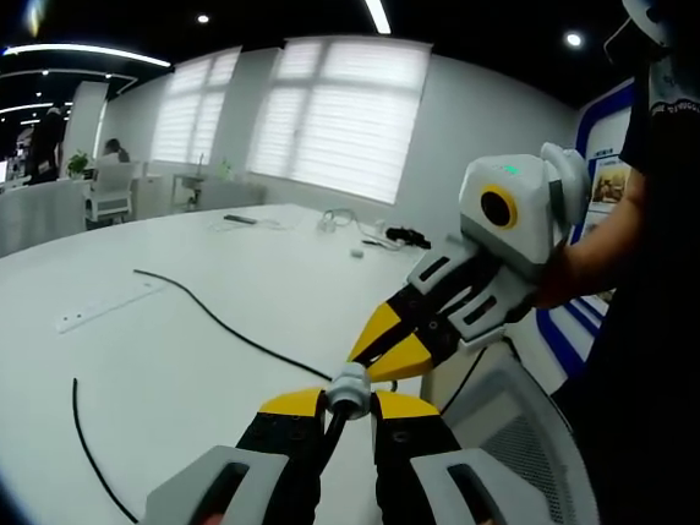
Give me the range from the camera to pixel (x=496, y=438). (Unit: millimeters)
That's 216 millimeters.

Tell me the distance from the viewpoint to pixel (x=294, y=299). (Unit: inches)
Depth: 24.0 inches.

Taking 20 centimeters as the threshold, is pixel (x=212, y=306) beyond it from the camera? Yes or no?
Yes.

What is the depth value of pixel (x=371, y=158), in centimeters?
Estimated at 236.0 centimeters.

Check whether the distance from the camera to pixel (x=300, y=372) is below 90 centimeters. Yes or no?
Yes.

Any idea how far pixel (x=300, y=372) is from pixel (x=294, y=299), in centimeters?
Around 25.0 centimeters, point to point.

